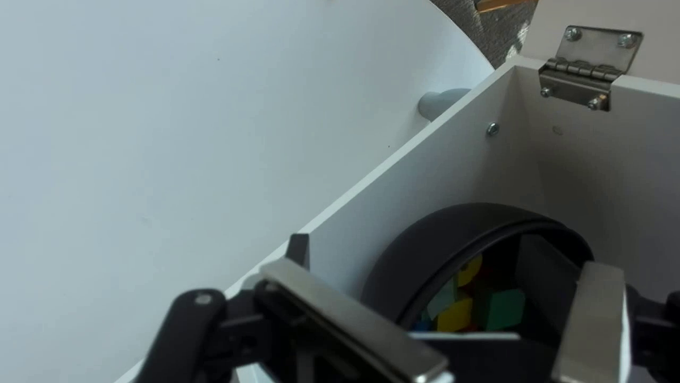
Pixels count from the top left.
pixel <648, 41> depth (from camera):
18.9 cm
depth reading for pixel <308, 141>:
29.9 cm
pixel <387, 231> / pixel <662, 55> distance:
16.8 cm
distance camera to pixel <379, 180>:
23.2 cm
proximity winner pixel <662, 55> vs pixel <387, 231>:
pixel <662, 55>
